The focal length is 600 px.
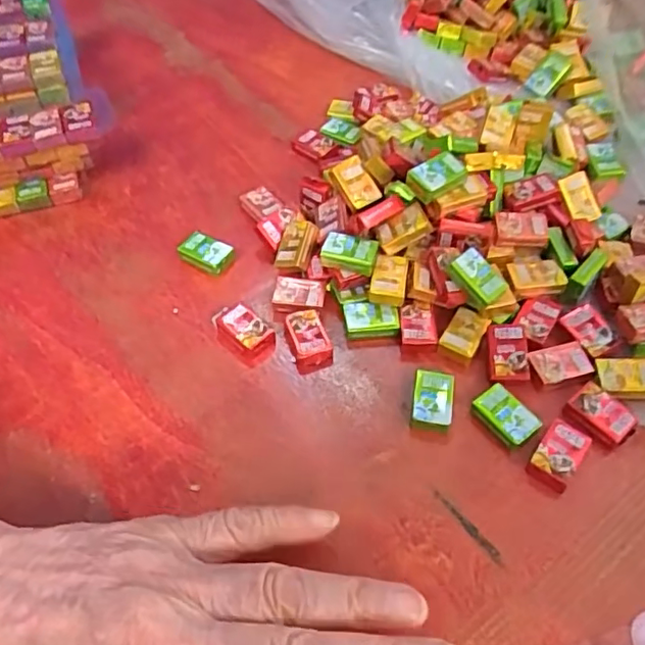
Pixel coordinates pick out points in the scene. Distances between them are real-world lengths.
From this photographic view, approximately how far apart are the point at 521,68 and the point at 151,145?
0.795 feet

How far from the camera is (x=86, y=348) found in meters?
0.28

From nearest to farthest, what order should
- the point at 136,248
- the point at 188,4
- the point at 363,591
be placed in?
the point at 363,591
the point at 136,248
the point at 188,4

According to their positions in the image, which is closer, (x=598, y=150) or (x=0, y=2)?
(x=598, y=150)

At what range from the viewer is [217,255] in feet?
1.01

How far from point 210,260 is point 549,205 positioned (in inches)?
6.90

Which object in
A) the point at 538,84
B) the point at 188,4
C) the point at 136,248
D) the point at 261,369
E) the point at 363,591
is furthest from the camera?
the point at 188,4

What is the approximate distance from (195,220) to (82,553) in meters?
0.20

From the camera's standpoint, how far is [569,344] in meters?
0.27

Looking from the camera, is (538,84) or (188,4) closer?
(538,84)

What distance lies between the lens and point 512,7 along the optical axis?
16.33 inches

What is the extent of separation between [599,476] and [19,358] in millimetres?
260

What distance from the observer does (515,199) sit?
0.993 ft

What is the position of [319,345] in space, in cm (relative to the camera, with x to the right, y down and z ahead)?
(-0.1, 1.1, 27.5)

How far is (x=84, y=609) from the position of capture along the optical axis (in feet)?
0.56

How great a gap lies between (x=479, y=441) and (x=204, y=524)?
0.381 ft

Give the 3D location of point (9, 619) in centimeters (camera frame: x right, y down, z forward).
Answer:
(-8.7, 8.3, 16.7)

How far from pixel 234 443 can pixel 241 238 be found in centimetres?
11.9

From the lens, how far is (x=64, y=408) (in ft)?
0.86

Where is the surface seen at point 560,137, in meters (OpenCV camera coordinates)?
(0.130, -0.101, 0.327)

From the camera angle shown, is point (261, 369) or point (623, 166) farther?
point (623, 166)

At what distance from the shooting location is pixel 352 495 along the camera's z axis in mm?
240

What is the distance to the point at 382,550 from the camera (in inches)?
8.88
